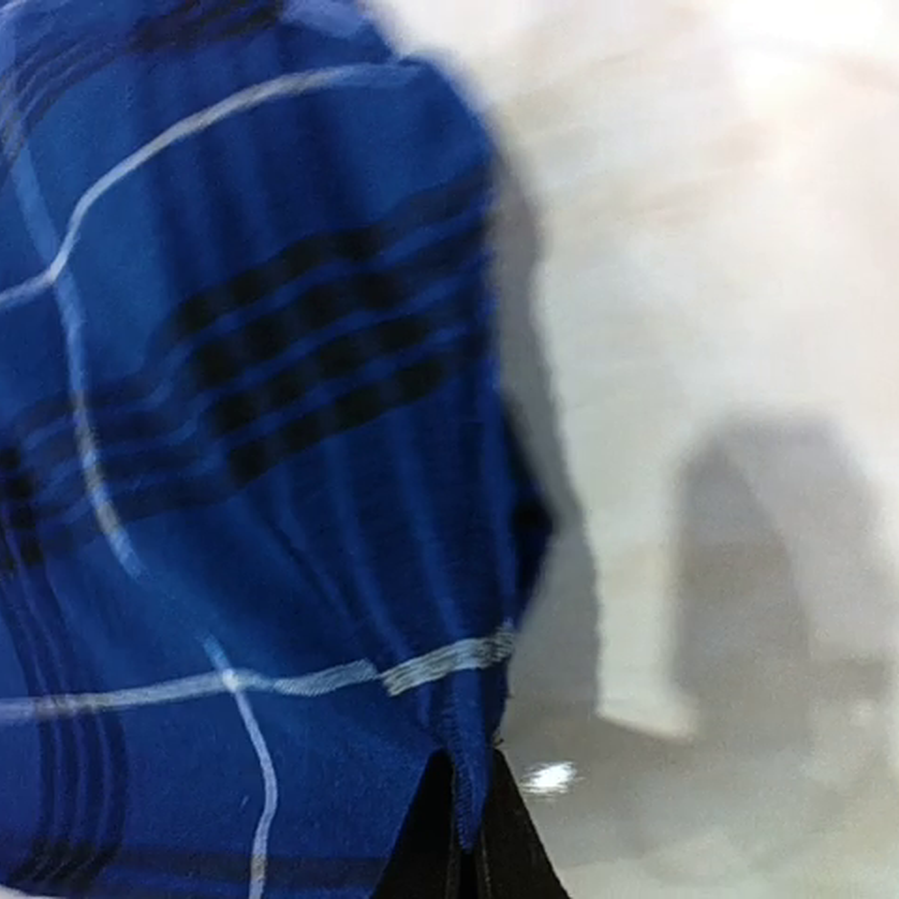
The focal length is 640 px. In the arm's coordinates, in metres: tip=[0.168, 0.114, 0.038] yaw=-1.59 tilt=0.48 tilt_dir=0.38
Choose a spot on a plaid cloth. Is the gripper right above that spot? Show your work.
Plaid cloth: at (203, 523)
Where the gripper would land: (491, 714)
Error right in the picture ≈ -0.062 m
Error up in the picture ≈ 0.038 m
Picture right, in the arm's axes = (cos(yaw), sin(yaw)) = (cos(-1.59), sin(-1.59)) = (-0.019, -1.000)
Picture up, in the arm's axes = (-sin(yaw), cos(yaw)) = (1.000, -0.019)
Move = error right * picture right + error up * picture up = -0.062 * (-0.019, -1.000) + 0.038 * (1.000, -0.019) = (0.039, 0.061) m
Target = tip + move = (0.168, 0.114) + (0.039, 0.061) = (0.207, 0.175) m
Length of the move = sqrt(0.039^2 + 0.061^2) = 0.072 m
Lined up (within 0.02 m)? 0.072 >= 0.02, so no
